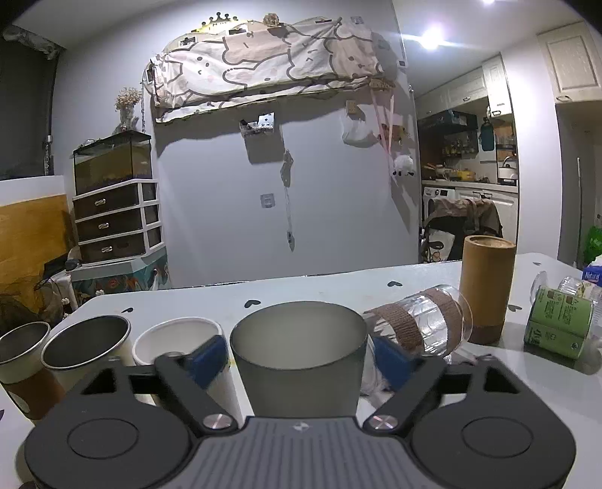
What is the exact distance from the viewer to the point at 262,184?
1.056 metres

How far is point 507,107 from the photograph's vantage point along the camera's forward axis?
131.2 centimetres

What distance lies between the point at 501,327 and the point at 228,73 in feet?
3.814

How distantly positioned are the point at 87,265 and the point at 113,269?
6.41 inches

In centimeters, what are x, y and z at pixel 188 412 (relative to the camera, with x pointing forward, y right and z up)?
(6.4, -3.0, -3.7)

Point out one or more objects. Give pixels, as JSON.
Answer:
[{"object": "gray cup", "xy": [299, 360]}]

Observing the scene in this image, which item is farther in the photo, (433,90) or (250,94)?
(433,90)

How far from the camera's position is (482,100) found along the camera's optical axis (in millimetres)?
1678

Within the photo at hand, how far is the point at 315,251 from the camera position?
114.6 cm

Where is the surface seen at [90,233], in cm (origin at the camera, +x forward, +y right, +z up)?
(83.7, -79.4, 15.3)

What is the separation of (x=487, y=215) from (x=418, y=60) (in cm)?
152.3

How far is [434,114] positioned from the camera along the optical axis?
2.398 meters

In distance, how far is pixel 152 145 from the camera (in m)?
0.963

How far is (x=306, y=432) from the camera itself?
5.8cm

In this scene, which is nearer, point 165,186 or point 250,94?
point 250,94

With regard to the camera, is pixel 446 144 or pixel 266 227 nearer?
pixel 266 227

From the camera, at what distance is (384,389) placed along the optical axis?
0.238m

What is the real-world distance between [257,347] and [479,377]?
0.112 meters
